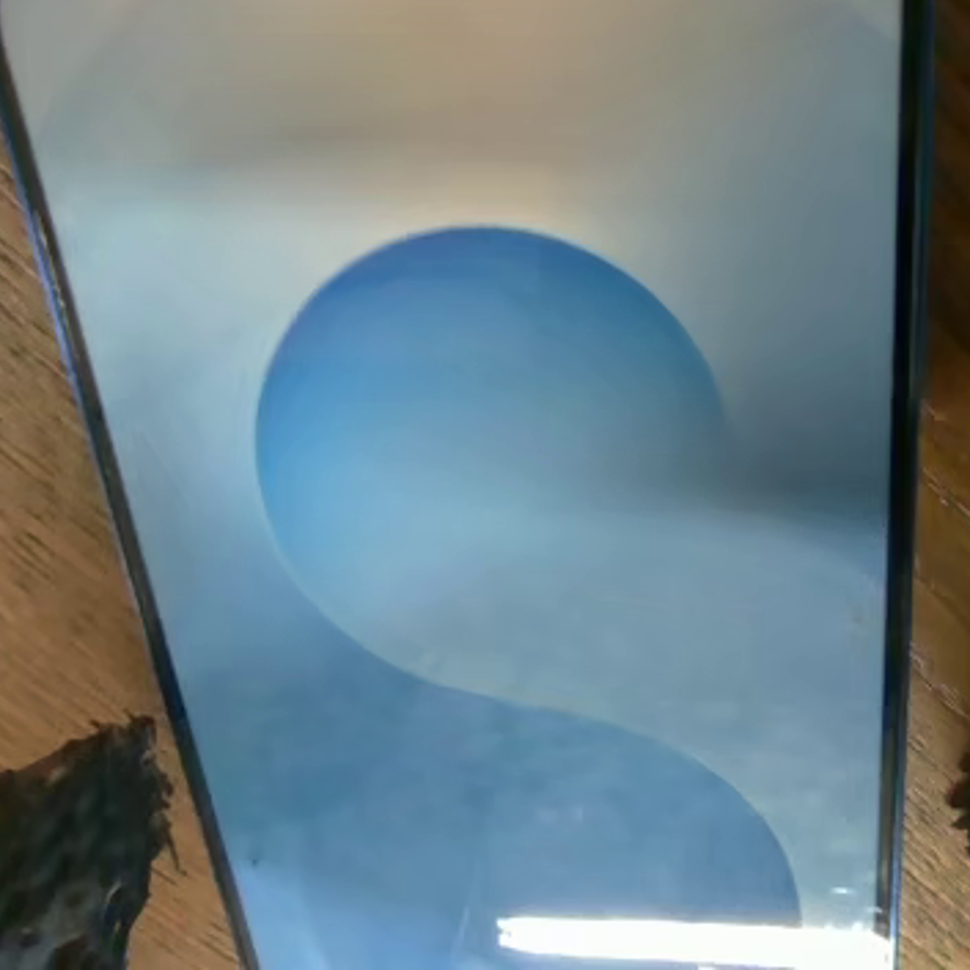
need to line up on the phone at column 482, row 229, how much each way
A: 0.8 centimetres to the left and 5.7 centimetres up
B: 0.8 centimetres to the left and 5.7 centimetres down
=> A
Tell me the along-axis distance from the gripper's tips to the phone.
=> 1.3 centimetres.
